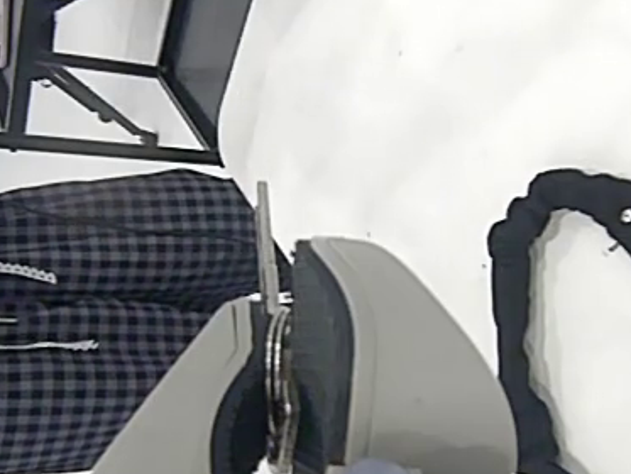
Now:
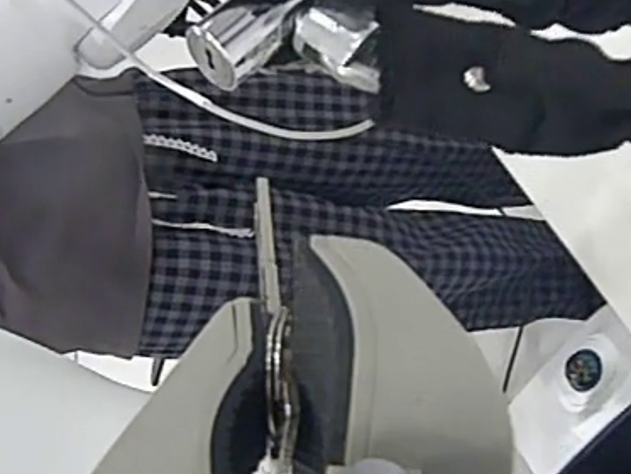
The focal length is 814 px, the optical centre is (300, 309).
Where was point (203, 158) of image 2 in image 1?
[42, 279]
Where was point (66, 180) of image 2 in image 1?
out of view
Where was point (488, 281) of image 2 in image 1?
hidden
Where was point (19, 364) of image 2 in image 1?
out of view
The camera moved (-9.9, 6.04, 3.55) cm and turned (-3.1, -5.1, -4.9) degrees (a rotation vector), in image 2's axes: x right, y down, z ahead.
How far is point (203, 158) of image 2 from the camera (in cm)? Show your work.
In image 1: (42, 279)
Lens distortion: small
With the camera's turn undone = (42, 279) rotated by (3.1, 5.1, 4.9) degrees = (124, 218)
Shift in x = 124 − 203 = -79 px
Pixels from centre = 124 − 300 = -176 px
Depth = (focal length × move right − pixels from centre × move ahead) / shift = (814 × (-9.9) − (-176) × 3.55) / (-79) = (-8058.6 − (-624.8)) / (-79) = -7433.8 / (-79) = 94.1 cm
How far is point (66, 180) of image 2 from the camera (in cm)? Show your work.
In image 1: out of view, so can't triangulate
Depth by eye ≈ 83.5 cm
